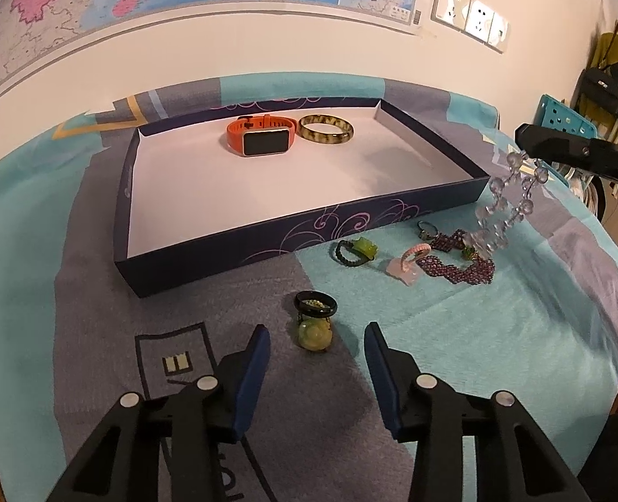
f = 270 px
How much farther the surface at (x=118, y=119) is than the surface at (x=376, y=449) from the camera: 15.5 cm.
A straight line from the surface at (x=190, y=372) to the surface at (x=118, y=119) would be 32.1 cm long.
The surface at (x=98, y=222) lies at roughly 16.4 cm from the camera.
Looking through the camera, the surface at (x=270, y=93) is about 31.7 cm away.
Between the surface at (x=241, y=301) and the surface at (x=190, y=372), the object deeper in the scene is the surface at (x=241, y=301).
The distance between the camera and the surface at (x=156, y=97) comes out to 25.8 cm.
